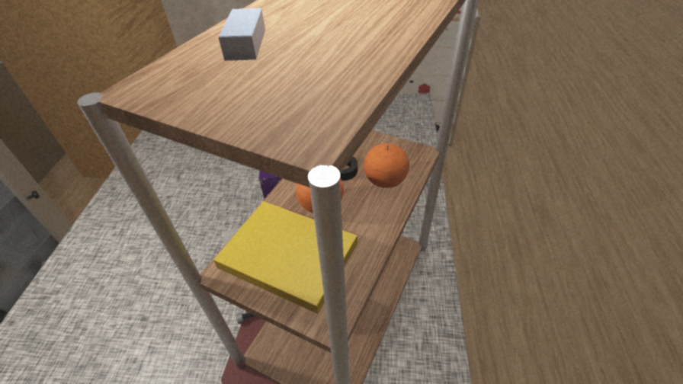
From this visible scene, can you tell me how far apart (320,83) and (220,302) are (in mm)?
708

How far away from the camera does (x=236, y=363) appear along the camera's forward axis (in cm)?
77.4

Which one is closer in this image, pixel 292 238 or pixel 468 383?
pixel 292 238

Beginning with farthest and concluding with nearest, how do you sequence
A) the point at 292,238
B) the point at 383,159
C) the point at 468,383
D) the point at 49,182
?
the point at 49,182 → the point at 468,383 → the point at 383,159 → the point at 292,238

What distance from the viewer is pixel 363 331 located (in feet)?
2.705

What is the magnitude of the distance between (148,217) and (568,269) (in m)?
1.698

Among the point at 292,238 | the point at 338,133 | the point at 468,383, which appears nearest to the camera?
the point at 338,133

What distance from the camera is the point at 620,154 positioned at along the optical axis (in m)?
2.127

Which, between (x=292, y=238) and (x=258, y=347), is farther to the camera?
(x=258, y=347)

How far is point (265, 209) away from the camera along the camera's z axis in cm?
63.3

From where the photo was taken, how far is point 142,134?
1377 mm

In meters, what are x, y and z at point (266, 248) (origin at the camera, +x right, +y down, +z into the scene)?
(-0.112, 0.085, 0.577)

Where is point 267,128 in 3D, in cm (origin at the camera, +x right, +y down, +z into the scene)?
(-6.0, -5.1, 31.0)

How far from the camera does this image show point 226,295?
1.809ft

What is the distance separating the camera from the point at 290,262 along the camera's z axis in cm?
55.9

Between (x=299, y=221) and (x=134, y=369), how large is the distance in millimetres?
524

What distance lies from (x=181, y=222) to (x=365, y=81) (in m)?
0.886

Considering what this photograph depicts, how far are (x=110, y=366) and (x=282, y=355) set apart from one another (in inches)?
14.33

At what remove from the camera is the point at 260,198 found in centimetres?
113.8

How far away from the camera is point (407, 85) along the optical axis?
7.001ft

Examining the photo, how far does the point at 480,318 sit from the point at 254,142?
1441mm

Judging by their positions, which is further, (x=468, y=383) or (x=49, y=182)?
(x=49, y=182)

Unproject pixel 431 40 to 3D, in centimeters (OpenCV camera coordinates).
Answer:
(9.8, -16.6, 42.3)
